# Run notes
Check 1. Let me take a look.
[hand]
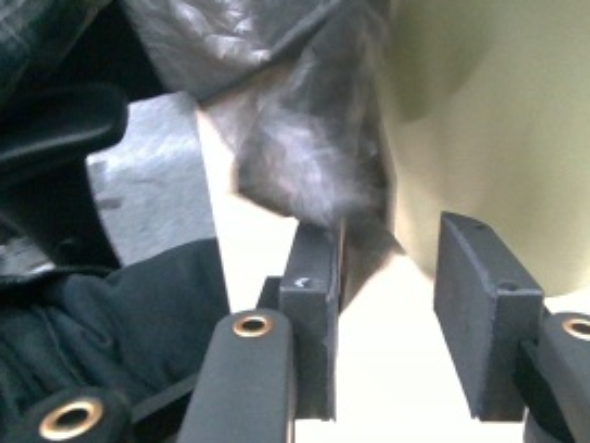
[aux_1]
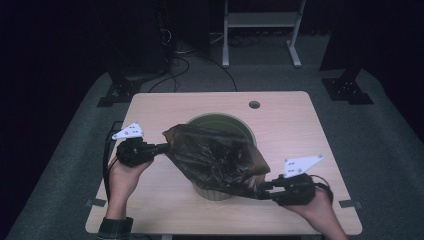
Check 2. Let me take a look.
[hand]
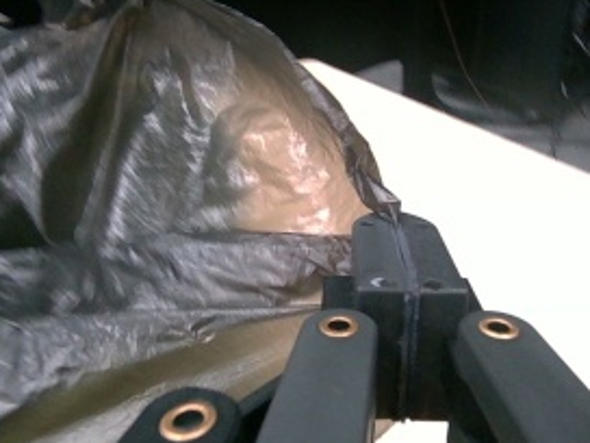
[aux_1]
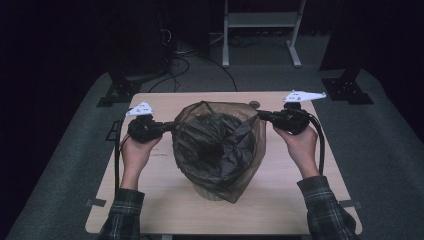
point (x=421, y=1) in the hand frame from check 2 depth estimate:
143 centimeters
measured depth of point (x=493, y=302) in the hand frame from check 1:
7 centimeters
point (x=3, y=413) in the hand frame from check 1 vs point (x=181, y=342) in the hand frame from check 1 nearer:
Point (x=3, y=413) in the hand frame from check 1
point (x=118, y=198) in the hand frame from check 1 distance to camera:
153 centimeters
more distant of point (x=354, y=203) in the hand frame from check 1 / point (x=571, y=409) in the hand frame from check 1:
Point (x=354, y=203) in the hand frame from check 1
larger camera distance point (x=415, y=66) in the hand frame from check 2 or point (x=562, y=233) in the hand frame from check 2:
Point (x=415, y=66) in the hand frame from check 2
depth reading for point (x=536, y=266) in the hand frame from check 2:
34 centimeters
